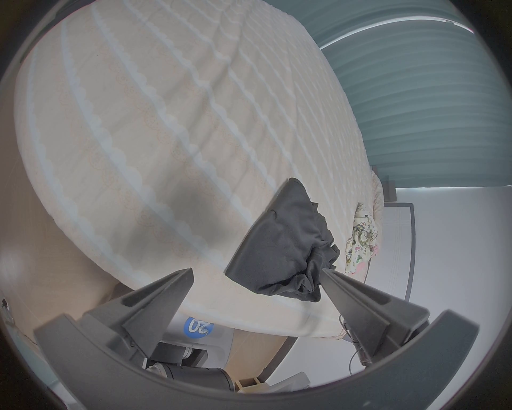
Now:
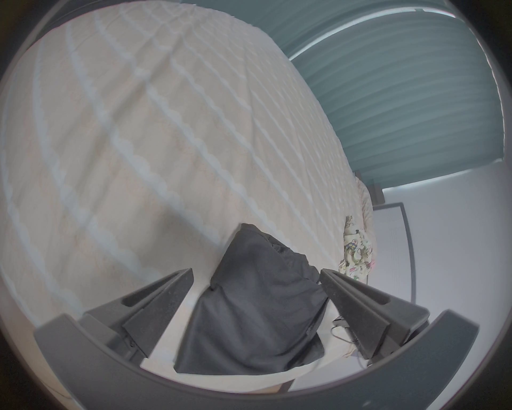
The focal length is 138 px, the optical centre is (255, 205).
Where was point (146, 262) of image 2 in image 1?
[232, 190]
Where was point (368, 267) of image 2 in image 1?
[371, 251]
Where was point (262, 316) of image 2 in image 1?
[295, 251]
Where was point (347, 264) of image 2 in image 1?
[354, 242]
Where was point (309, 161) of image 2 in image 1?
[333, 146]
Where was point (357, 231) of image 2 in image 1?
[366, 216]
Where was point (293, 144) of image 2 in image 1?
[322, 130]
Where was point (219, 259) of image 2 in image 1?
[273, 199]
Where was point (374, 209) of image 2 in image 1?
[385, 205]
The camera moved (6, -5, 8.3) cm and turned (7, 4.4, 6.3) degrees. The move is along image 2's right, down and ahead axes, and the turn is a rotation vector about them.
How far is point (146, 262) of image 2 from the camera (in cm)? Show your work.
Same point in image 1: (232, 190)
Lens distortion: too large to triangulate
Estimated depth ≈ 10.9 cm
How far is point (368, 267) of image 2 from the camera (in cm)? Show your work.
Same point in image 1: (371, 251)
Lens distortion: too large to triangulate
Estimated depth ≈ 49.0 cm
